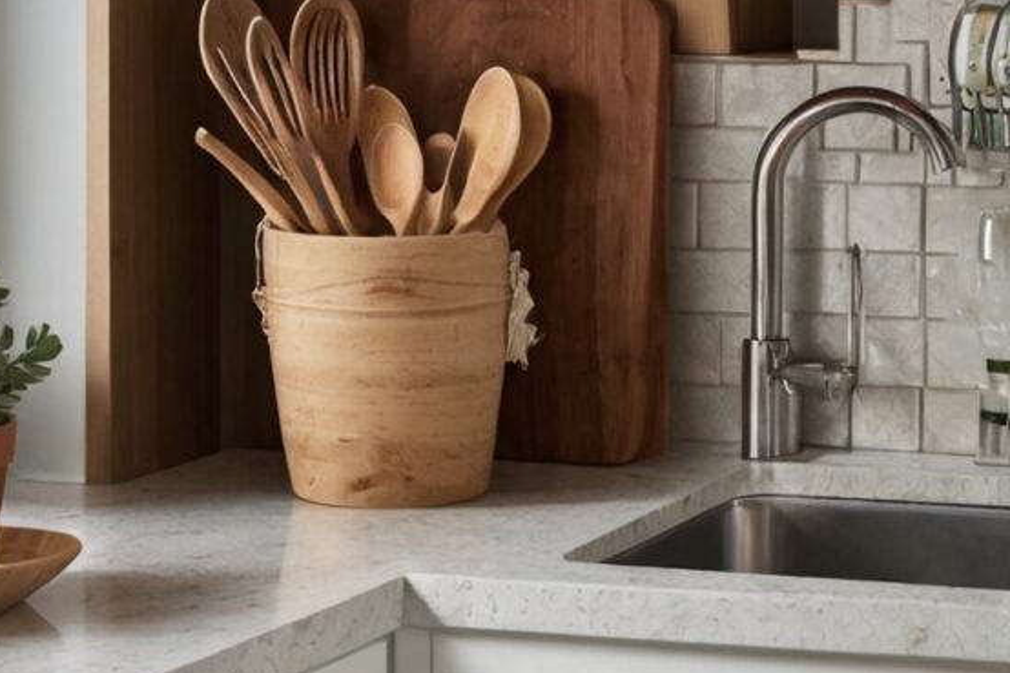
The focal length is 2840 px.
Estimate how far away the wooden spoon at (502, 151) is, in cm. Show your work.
Edges: (497, 67), (485, 229)
Physical size across the view ≈ 14.9 cm
Size in the image = √((497 − 485)² + (229 − 67)²) = 162 px
Depth = focal length × physical size ÷ size in the image = 2840 × 14.9 ÷ 162 = 261.2 cm
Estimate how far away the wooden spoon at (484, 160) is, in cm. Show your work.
Edges: (496, 67), (467, 229)
Physical size across the view ≈ 15.1 cm
Size in the image = √((496 − 467)² + (229 − 67)²) = 165 px
Depth = focal length × physical size ÷ size in the image = 2840 × 15.1 ÷ 165 = 259.9 cm
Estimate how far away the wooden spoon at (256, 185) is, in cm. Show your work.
Edges: (199, 128), (299, 231)
Physical size across the view ≈ 12.8 cm
Size in the image = √((299 − 199)² + (231 − 128)²) = 144 px
Depth = focal length × physical size ÷ size in the image = 2840 × 12.8 ÷ 144 = 252.4 cm
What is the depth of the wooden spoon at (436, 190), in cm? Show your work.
Edges: (440, 132), (432, 233)
Physical size across the view ≈ 9.5 cm
Size in the image = √((440 − 432)² + (233 − 132)²) = 101 px
Depth = focal length × physical size ÷ size in the image = 2840 × 9.5 ÷ 101 = 267.1 cm
